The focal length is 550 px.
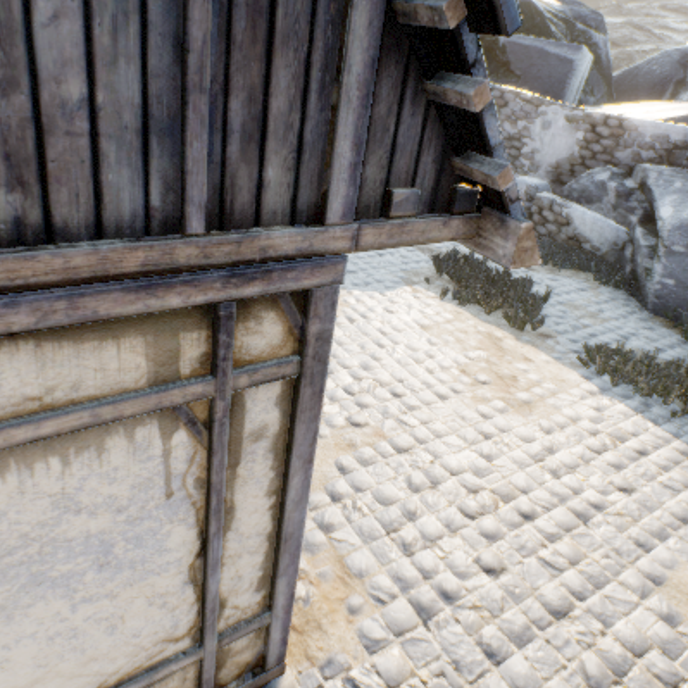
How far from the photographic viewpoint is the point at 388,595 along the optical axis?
4496mm

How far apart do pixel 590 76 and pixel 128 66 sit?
21426 millimetres

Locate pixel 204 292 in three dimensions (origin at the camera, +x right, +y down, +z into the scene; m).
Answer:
(-0.52, -0.20, 2.07)

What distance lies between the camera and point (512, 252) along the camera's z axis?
2.63 m

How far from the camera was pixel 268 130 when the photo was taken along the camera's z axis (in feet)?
6.40

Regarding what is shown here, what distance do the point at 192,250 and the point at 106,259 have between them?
29 centimetres

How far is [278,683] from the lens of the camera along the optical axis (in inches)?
152

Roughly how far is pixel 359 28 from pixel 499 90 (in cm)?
1332

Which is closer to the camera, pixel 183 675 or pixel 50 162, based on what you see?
pixel 50 162

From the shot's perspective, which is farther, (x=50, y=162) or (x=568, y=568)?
(x=568, y=568)

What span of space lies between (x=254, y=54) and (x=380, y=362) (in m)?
5.68

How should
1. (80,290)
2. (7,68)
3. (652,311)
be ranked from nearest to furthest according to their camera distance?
(7,68)
(80,290)
(652,311)

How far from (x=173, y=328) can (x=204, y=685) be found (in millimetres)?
2426

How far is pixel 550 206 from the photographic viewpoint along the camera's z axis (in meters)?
12.3

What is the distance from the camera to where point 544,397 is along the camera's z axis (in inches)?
280

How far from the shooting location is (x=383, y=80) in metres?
2.10

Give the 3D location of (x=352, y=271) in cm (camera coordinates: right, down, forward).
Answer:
(16, -133, 968)

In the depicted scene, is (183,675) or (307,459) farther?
(183,675)

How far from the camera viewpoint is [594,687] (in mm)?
4117

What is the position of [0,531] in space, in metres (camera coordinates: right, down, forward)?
(-1.29, 0.69, 2.20)

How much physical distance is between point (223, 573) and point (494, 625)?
2381mm

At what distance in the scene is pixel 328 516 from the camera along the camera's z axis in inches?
199

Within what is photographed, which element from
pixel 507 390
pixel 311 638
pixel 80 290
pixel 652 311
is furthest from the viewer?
pixel 652 311
